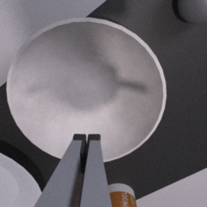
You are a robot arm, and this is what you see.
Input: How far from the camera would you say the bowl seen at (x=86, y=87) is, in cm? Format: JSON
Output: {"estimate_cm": 21.2}
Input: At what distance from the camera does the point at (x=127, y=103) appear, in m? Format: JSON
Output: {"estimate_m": 0.216}
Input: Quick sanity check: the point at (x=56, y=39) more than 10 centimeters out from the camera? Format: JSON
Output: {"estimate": true}
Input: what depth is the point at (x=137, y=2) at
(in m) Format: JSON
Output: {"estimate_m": 0.178}
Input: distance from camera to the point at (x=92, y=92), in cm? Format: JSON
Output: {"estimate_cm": 21.5}
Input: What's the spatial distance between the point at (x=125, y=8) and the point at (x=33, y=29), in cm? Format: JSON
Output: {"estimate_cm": 10.1}
